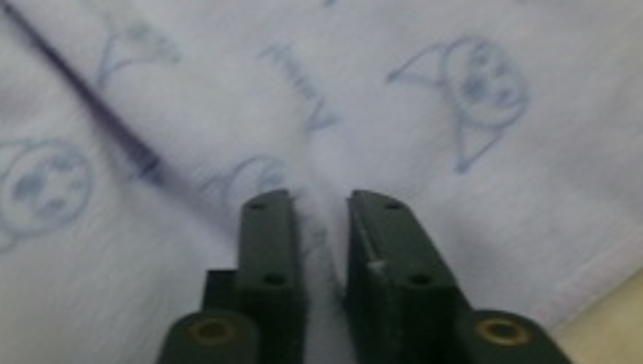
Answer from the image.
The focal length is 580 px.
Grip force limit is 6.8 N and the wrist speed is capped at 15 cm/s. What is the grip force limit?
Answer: The grip force limit is 6.8 N.
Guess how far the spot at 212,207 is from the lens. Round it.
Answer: I'd estimate 12 cm.
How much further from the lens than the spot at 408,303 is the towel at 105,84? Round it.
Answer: It's 5 cm deeper.
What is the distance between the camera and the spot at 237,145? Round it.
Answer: About 12 cm from the camera.
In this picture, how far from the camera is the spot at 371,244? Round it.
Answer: It's about 9 cm away.
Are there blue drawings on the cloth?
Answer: Yes, blue line drawings.
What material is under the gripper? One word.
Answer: Fabric
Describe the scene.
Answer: A white cloth printed with blue line drawings, including round spotted shapes with pointed triangles attached, fills most of the view. Two dark gripper fingers reach in from the bottom, and a thin dark line runs in from the upper left. A bit of a beige surface shows at the lower right.
